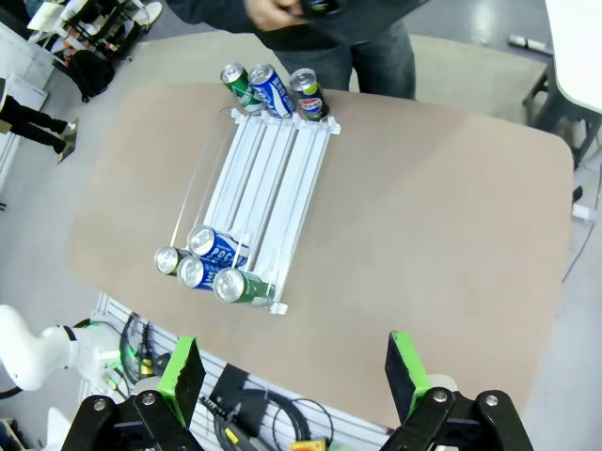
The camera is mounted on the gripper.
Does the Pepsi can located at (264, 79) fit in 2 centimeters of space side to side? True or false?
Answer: False
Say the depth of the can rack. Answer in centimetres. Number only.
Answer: 67
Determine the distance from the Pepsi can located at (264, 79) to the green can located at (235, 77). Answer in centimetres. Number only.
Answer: 7
